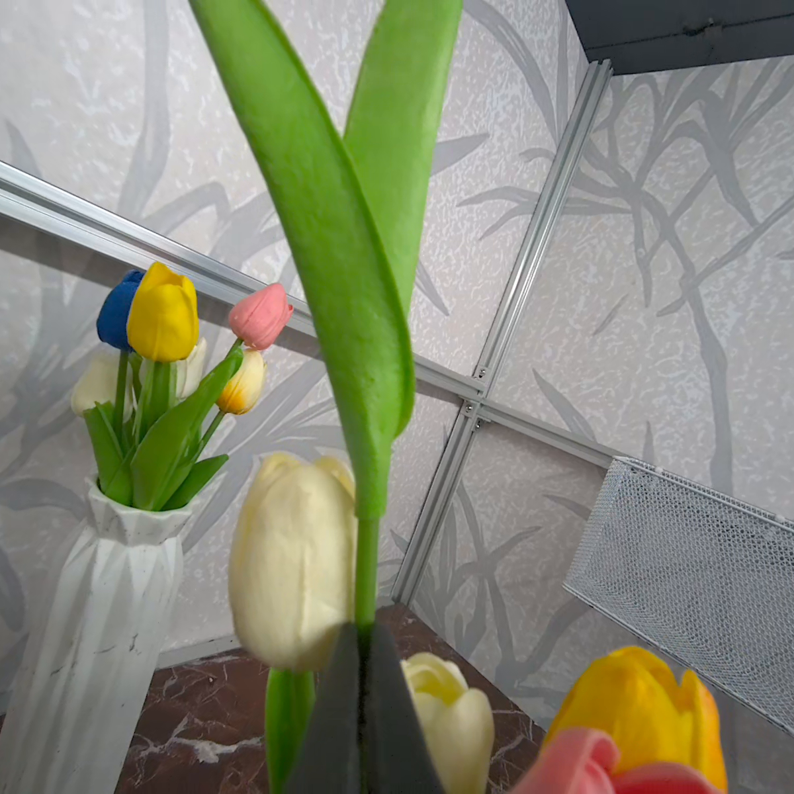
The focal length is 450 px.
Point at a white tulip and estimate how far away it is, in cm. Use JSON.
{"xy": [291, 566], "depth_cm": 8.9}
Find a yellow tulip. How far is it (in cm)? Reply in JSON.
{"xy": [626, 699], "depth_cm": 9.3}
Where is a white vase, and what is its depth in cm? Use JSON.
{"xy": [97, 632], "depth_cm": 27.0}
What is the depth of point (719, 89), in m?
0.67
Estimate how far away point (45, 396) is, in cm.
36.9
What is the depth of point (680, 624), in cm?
57.8
